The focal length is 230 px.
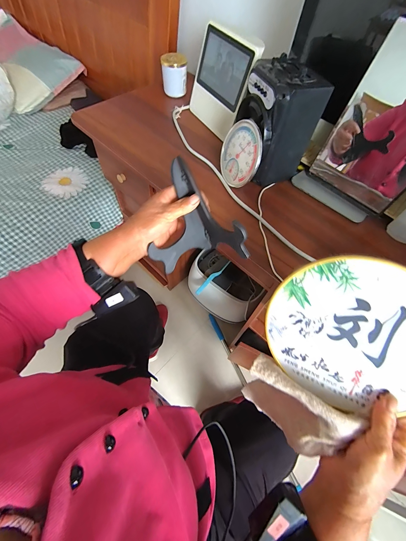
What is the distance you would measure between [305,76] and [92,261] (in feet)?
1.484

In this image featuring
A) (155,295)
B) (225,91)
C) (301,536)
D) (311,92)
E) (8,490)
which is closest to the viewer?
(8,490)

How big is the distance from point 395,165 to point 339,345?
3.046 feet

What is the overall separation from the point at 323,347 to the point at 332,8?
620mm

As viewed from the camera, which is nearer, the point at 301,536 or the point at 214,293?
the point at 301,536

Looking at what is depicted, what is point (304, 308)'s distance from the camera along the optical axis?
298 millimetres

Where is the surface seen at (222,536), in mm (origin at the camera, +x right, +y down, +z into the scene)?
(29, 398, 350)

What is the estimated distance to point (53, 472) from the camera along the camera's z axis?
0.566ft

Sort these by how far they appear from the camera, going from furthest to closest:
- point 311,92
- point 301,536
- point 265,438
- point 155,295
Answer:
1. point 155,295
2. point 265,438
3. point 311,92
4. point 301,536

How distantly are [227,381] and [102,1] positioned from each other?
145.6 centimetres

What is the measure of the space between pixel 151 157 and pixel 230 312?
0.640m

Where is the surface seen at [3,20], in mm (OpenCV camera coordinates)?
(-1036, -1300, 1214)

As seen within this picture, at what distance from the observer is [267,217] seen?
50.7cm

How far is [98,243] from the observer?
33.7cm

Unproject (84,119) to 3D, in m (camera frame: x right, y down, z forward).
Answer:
(-0.314, -0.399, 0.621)

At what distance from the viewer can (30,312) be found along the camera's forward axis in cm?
32.0

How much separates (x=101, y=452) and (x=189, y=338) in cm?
85.5

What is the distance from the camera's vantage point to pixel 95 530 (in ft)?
0.546

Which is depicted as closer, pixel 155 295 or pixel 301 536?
pixel 301 536

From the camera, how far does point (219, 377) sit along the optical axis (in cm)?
96.1

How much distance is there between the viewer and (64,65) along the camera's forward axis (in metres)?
1.031

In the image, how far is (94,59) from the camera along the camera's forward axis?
103.6 centimetres
